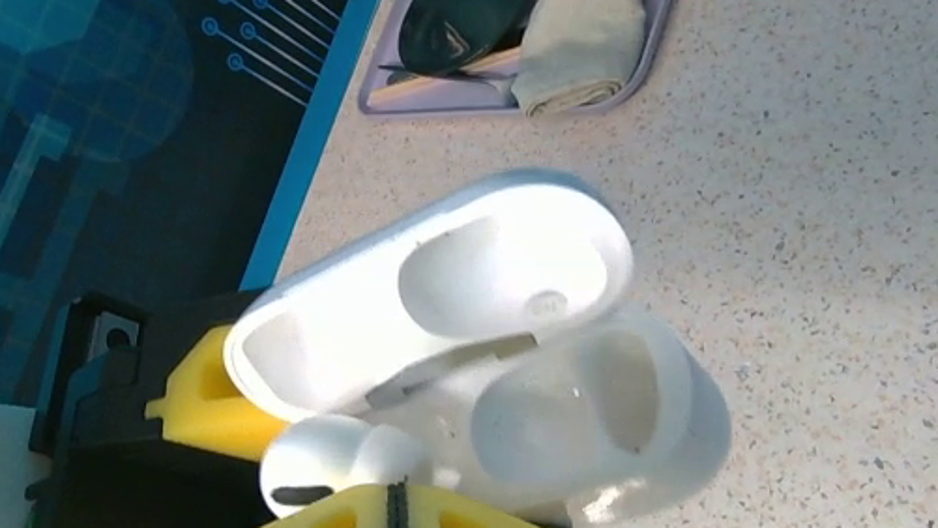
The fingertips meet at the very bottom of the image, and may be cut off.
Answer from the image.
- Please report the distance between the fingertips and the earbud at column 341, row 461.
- I'd put it at 0.013 m.
